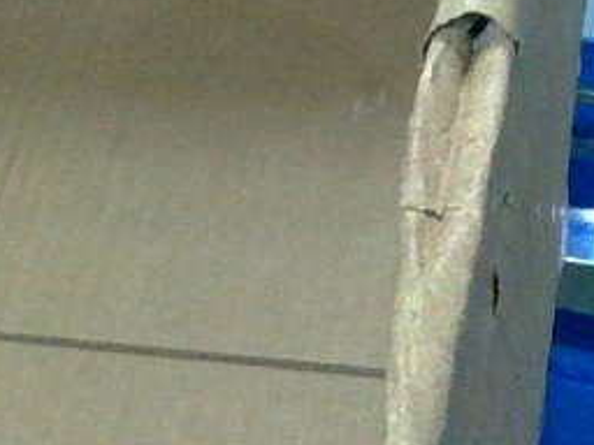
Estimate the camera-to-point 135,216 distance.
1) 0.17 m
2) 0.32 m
2
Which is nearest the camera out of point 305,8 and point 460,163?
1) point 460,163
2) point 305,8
1
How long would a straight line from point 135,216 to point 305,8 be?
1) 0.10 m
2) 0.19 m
1
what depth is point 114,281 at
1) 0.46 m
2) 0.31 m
2
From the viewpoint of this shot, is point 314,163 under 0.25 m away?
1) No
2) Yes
1
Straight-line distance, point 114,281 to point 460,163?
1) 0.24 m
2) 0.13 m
1
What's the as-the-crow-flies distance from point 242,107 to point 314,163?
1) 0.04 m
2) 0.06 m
1
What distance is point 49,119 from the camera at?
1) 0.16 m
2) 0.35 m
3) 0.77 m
2
